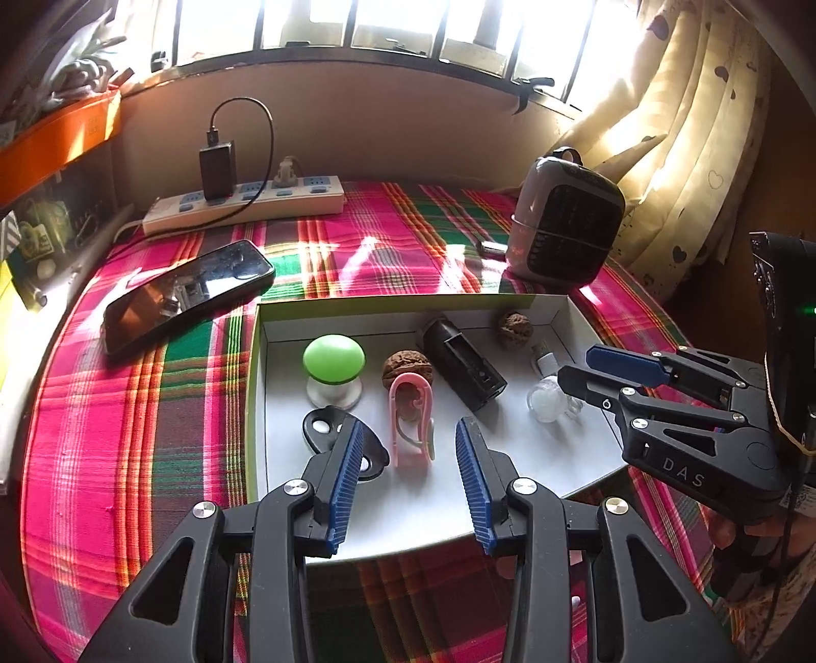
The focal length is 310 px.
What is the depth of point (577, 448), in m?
0.19
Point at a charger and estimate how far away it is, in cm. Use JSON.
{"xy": [219, 171], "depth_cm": 27.0}
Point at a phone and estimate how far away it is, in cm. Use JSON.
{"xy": [189, 292], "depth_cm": 20.7}
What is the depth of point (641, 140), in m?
0.36
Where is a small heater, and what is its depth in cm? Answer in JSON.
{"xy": [566, 221], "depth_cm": 25.4}
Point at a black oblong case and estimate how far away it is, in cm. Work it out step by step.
Pixel: (466, 364)
Endpoints: (427, 325), (491, 399)
Size in pixels = √((491 - 427)² + (399 - 325)²) = 98 px
True size ≈ 6.4 cm
Depth = focal length · true size / size in pixels = 310 · 6.4 / 98 = 20.2 cm
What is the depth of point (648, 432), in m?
0.09
